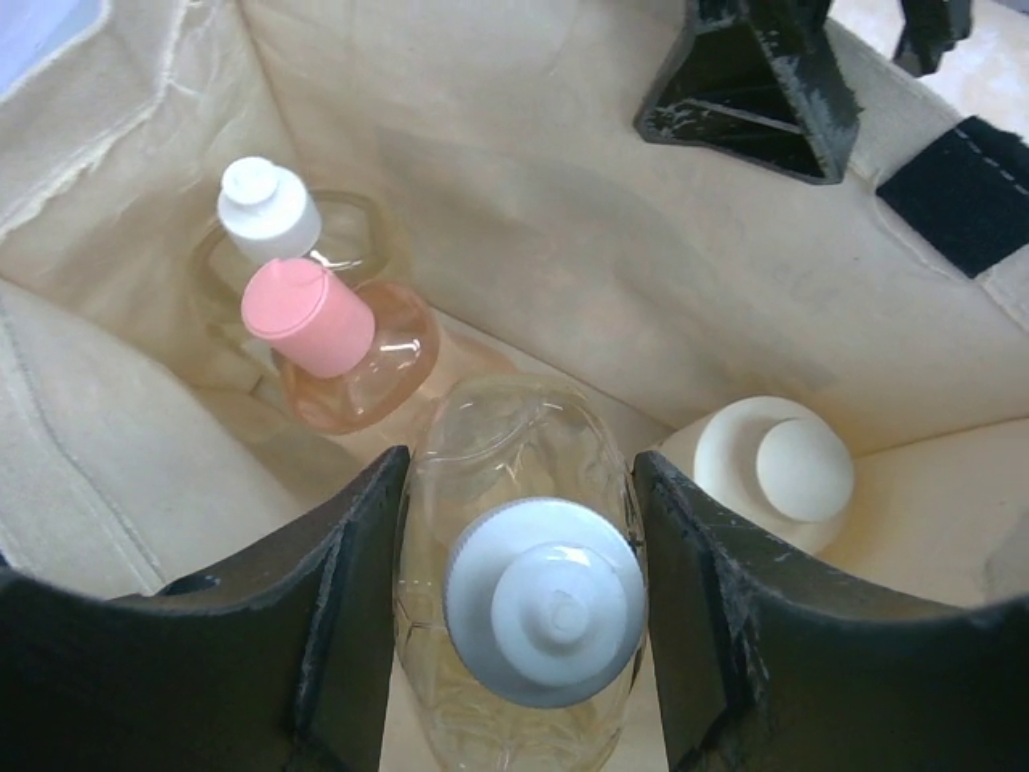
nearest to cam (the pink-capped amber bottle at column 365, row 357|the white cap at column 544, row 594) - the white cap
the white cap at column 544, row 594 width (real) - 1.3 in
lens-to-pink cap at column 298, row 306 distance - 8.5 in
